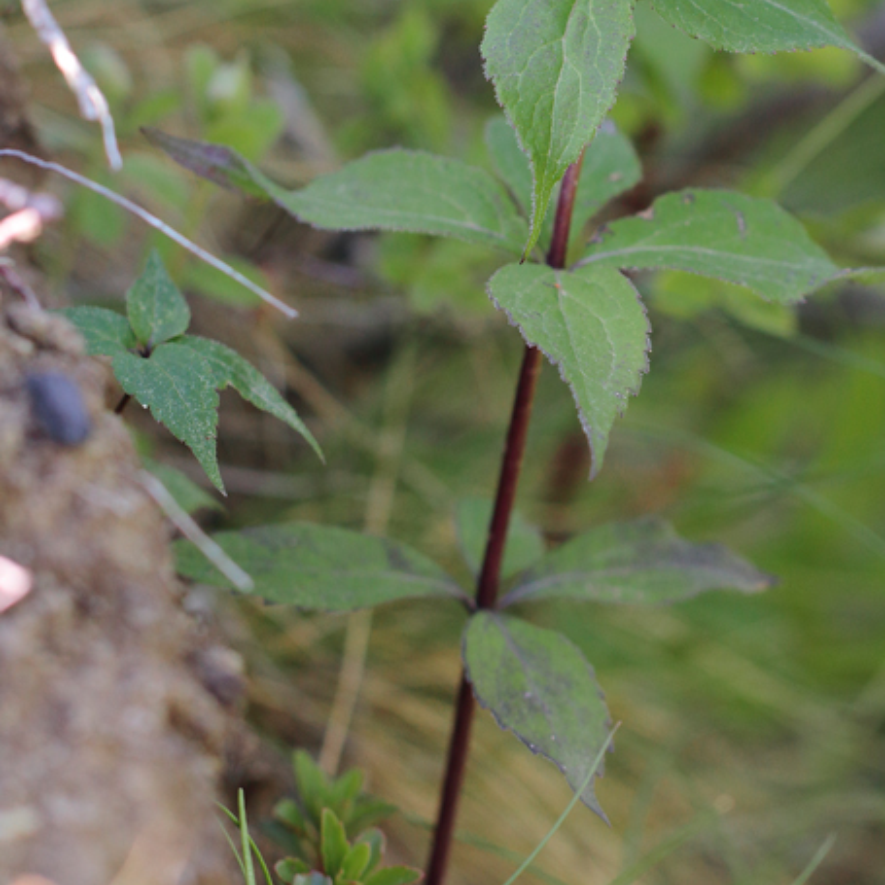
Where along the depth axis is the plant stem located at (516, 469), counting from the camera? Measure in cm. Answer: Depth: 43.9 cm.
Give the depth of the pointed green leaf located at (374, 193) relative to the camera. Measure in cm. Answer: It's about 43.4 cm away.
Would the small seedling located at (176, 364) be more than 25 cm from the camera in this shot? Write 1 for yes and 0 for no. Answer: 1
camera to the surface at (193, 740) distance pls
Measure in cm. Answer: 39.0 cm from the camera.
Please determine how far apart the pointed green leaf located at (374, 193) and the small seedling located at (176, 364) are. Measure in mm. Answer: Roughly 72 mm.
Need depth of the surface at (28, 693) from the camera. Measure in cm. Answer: 35.7 cm from the camera.
